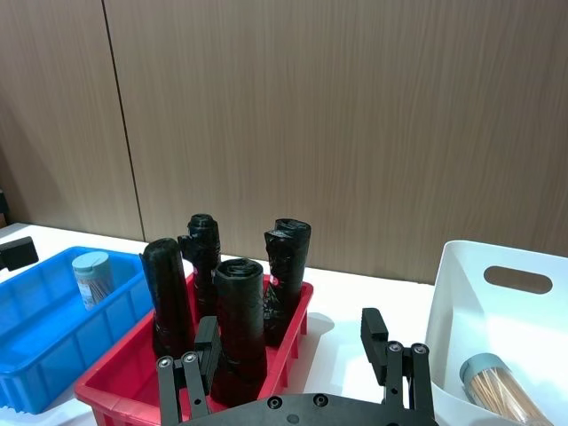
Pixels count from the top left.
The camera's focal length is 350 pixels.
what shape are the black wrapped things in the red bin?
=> upright cylinders
What is the direct line distance between the swab jar at x=92, y=276 and the point at x=40, y=58? Report lengths in centimetres.
=> 47.9
distance camera the point at x=191, y=144
Report lengths in centimetres.
=> 64.9
Ranking the point at x=385, y=64 and the point at x=305, y=389 by distance from the camera, which comes out farther?
=> point at x=385, y=64
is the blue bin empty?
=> No, there's a lidded jar in it.
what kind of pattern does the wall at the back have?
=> It has a fine, light brown wood-grain pattern.
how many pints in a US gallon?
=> There are 8 US pints in a US gallon.
